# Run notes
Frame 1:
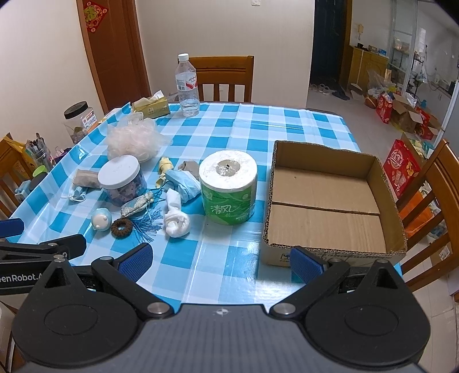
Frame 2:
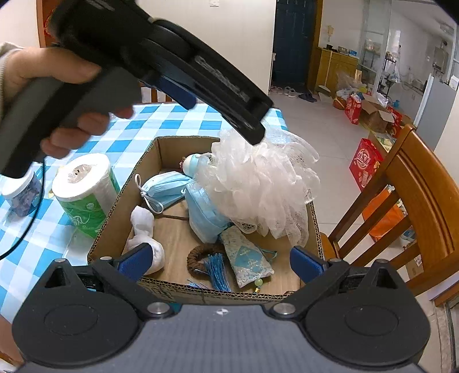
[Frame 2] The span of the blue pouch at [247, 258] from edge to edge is 1.5 inches.
